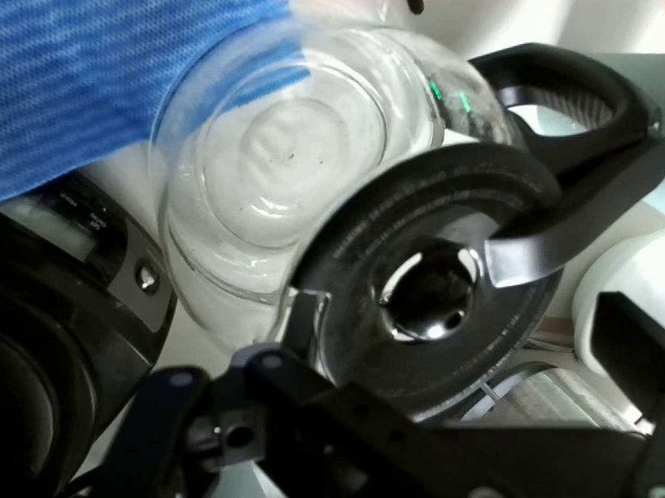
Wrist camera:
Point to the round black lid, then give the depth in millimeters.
(431,298), 154 mm
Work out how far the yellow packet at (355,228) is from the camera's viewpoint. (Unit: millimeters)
I can't tell, because I don't see any yellow packet.
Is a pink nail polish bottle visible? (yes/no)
no
